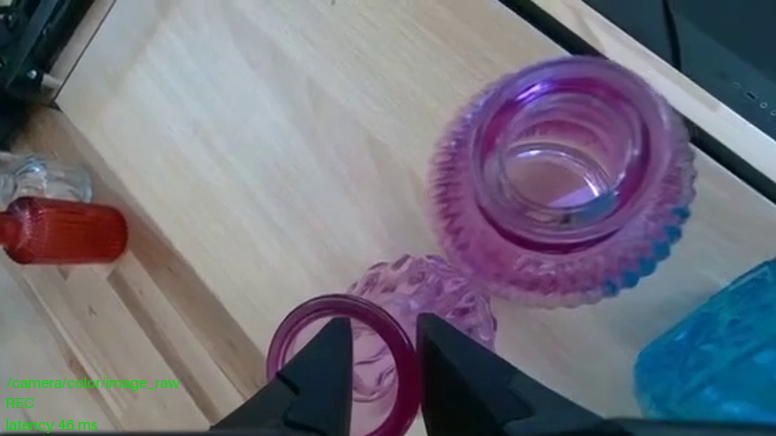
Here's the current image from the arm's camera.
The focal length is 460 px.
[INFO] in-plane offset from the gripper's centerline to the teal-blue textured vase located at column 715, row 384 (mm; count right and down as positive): [+74, +7]
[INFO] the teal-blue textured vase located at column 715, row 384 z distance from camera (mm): 102
